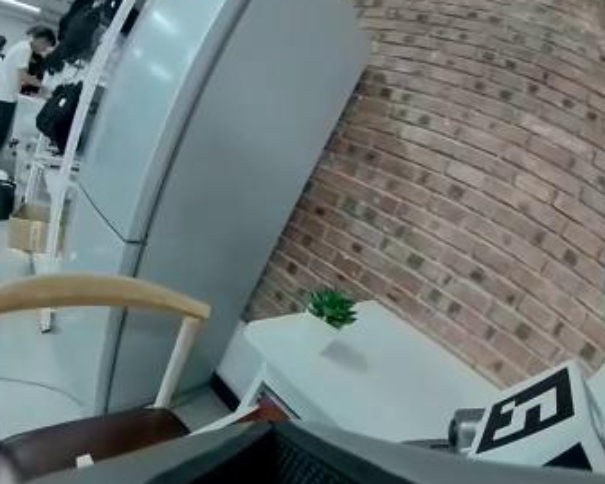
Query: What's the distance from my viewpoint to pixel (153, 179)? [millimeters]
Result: 506
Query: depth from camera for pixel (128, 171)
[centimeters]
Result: 52.8
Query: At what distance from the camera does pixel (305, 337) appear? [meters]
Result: 0.347
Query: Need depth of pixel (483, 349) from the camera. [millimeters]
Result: 667
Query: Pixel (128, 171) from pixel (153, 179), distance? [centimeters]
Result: 8.5
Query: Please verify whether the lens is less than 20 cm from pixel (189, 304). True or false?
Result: false
